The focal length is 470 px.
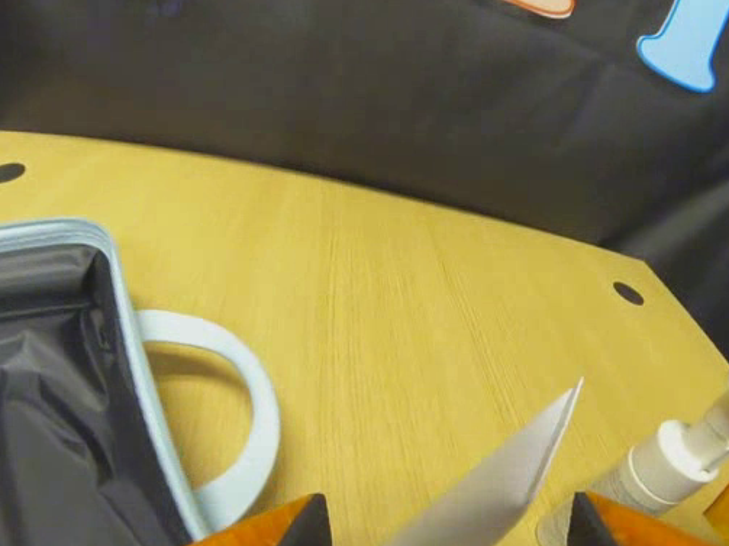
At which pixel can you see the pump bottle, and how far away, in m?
(689,452), 0.164 m

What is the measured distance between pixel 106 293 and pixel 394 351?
22.7 centimetres

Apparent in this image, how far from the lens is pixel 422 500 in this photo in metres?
0.253

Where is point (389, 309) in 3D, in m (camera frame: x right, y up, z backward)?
(0.022, -0.037, -0.417)

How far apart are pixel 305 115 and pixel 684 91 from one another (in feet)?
1.687

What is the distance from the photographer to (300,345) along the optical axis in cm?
34.7

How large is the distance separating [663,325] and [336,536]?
0.554m

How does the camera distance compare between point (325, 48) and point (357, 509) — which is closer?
point (357, 509)

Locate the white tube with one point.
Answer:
(480, 494)

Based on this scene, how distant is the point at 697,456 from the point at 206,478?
0.255 meters

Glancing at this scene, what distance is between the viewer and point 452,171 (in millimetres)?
610

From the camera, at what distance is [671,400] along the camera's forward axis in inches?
16.16

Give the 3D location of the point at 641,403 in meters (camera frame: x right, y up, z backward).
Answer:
(0.280, -0.150, -0.395)

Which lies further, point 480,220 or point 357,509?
point 480,220

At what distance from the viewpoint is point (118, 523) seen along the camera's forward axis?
0.182m

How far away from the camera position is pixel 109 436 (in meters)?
0.223

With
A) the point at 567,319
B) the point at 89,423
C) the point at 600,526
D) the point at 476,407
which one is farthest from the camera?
the point at 567,319

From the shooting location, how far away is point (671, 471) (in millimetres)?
163

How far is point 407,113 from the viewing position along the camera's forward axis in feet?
1.831
